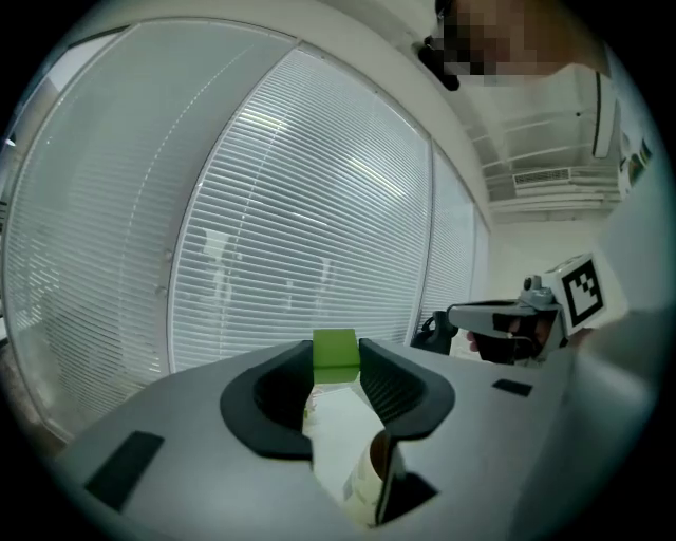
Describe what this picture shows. A fisheye view from a gripper shows its black jaws around a small colored object, with a glass partition, a second gripper-like device and part of a person in the room beyond.
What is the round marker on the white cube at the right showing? The marker on the white cube is not round; it is a square black-and-white pattern.
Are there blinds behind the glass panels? Yes, horizontal blinds can be seen behind the glass.
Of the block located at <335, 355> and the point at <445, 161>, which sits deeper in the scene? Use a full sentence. Of the pair the block located at <335, 355> and the point at <445, 161>, the one farther out is the point at <445, 161>.
